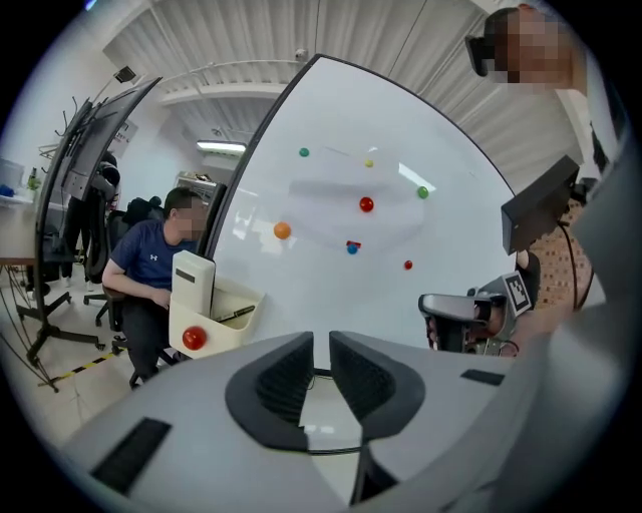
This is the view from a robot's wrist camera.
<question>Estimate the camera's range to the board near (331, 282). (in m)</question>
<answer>Around 0.301 m.</answer>
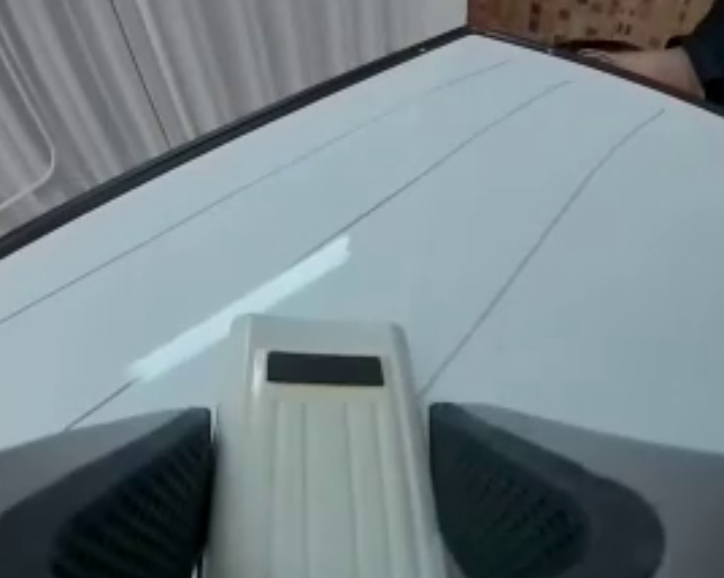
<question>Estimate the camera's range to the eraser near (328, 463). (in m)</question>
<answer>Around 0.100 m.</answer>
